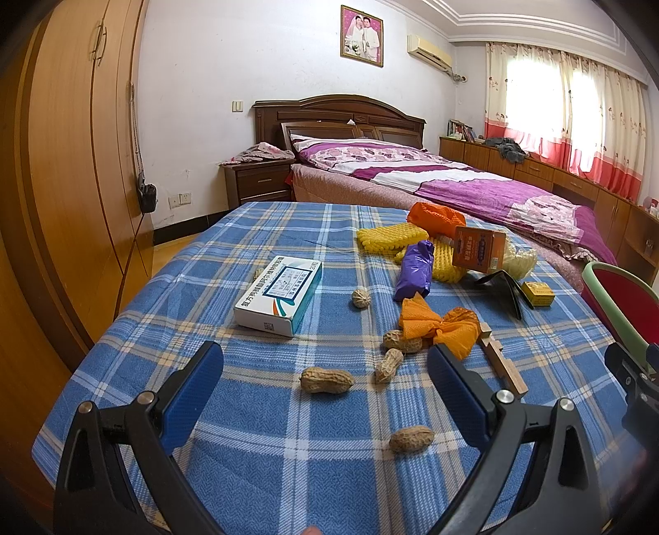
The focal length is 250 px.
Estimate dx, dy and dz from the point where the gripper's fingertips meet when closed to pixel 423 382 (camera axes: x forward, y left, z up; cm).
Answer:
(1.9, -6.5, -3.9)

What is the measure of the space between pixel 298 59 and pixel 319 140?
2.703 ft

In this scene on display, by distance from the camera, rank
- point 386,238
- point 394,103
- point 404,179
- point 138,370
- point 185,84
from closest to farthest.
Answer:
point 138,370
point 386,238
point 404,179
point 185,84
point 394,103

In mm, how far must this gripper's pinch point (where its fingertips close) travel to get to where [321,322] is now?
73

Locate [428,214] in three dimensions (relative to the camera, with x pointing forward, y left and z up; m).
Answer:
(0.305, -0.133, 0.076)

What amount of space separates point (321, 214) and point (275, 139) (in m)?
1.738

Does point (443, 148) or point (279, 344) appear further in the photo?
point (443, 148)

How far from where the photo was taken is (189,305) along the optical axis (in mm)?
212

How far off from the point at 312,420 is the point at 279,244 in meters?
0.238

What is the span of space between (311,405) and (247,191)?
166.2cm

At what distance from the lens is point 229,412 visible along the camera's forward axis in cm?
12.8

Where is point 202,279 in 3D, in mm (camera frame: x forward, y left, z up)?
(250, 133, -8)

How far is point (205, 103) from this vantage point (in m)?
1.398

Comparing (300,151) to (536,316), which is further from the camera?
(300,151)

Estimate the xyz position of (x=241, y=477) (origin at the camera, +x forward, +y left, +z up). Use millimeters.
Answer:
(94, 44, -106)

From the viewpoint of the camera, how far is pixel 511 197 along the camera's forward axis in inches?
38.46

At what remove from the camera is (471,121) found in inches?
108.39

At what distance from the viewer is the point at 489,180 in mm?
1435

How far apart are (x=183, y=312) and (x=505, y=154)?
337.9cm

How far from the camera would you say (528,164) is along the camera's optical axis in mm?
2064

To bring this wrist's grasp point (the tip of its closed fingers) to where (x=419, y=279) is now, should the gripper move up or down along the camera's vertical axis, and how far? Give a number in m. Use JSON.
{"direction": "up", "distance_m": 0.028}

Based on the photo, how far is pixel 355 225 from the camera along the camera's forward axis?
38.5 cm

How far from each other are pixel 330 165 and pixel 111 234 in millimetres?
1331

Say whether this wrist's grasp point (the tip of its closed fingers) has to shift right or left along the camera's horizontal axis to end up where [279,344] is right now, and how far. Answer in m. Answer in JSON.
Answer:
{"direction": "left", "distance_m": 0.035}

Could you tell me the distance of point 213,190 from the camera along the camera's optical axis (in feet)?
5.754

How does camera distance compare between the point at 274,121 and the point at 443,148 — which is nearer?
the point at 274,121

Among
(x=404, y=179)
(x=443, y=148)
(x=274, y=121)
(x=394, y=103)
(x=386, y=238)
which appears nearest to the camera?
(x=386, y=238)
